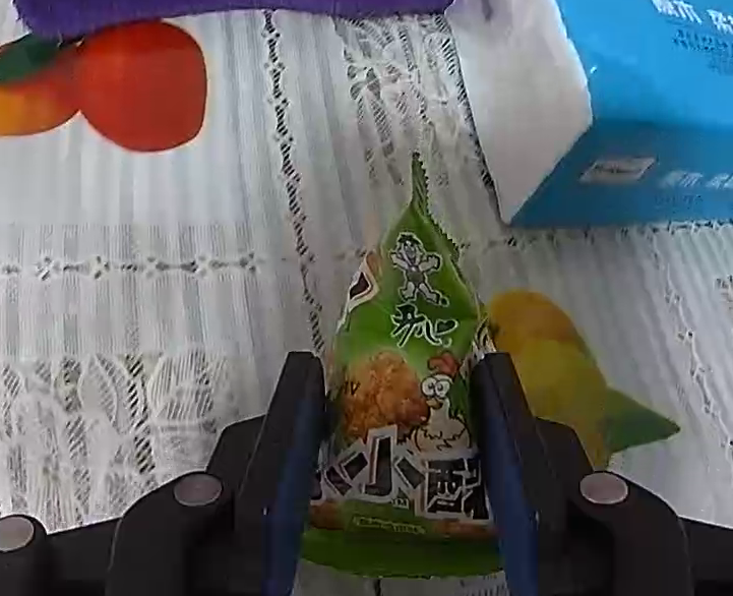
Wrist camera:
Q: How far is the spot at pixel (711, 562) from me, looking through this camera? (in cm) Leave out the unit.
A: 6.9
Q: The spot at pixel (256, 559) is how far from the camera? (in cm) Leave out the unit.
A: 7.4
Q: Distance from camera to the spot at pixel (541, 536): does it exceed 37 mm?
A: Yes
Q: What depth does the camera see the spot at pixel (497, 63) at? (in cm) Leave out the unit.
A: 18.2
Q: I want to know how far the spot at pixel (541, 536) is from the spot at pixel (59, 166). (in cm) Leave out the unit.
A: 14.9
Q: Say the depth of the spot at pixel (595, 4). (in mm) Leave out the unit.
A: 153
